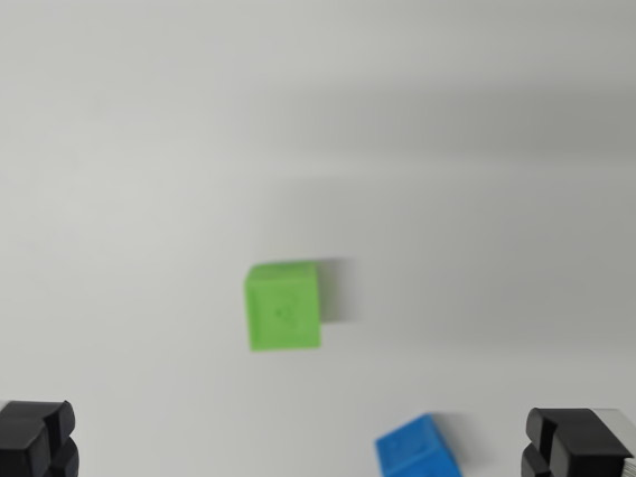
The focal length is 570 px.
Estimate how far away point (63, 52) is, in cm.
42.6
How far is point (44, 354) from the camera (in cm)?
48.4
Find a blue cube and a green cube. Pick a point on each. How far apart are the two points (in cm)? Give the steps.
Blue cube: pixel (422, 469), depth ≈ 44.7 cm
Green cube: pixel (283, 305), depth ≈ 42.1 cm
Gap in the image plane ≈ 16.9 cm
Depth gap = 44.7 - 42.1 = 2.6 cm
Distance = √(gap in the image plane² + depth gap²) = √(16.9² + 2.6²) = 17.1 cm
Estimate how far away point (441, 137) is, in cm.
43.8
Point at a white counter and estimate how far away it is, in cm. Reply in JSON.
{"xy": [114, 168], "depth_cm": 44.6}
